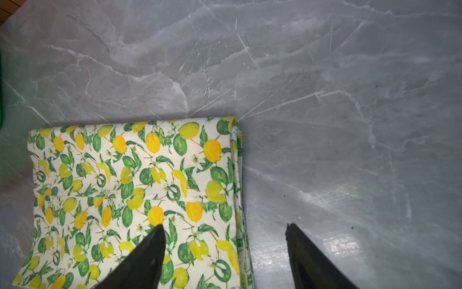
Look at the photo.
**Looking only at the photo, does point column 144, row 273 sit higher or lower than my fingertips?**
Lower

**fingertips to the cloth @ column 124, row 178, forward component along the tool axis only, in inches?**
Approximately 4.7 inches

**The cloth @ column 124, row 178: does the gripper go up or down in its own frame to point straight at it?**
Down

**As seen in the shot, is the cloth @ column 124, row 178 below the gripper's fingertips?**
No

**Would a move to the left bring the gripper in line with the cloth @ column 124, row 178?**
Yes

